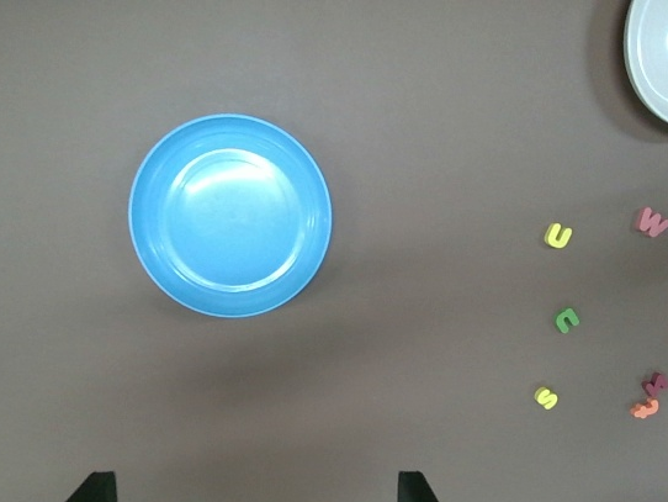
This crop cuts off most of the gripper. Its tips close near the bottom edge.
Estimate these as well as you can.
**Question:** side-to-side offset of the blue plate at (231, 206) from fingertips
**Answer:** left 1.9 in

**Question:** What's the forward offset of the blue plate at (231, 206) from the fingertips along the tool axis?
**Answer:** about 13.0 in

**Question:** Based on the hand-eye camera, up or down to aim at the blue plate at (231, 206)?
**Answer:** up

